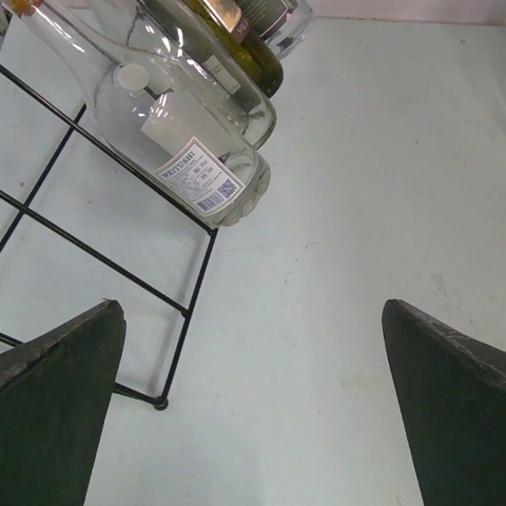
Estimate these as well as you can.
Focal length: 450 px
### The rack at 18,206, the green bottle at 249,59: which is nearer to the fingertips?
The closer one is the rack.

